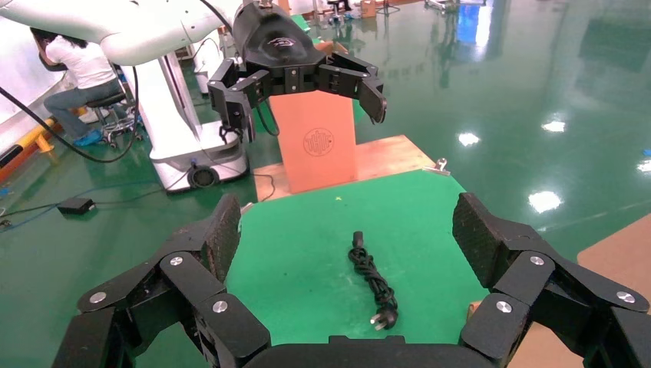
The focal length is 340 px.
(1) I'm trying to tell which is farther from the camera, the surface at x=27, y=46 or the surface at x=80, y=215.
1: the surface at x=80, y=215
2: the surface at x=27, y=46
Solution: 2
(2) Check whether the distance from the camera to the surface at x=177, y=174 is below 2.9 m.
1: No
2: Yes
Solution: 2
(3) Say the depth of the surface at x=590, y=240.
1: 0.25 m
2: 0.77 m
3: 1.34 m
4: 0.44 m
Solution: 3
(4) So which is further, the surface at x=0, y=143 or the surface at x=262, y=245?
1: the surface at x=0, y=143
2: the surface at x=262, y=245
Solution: 1
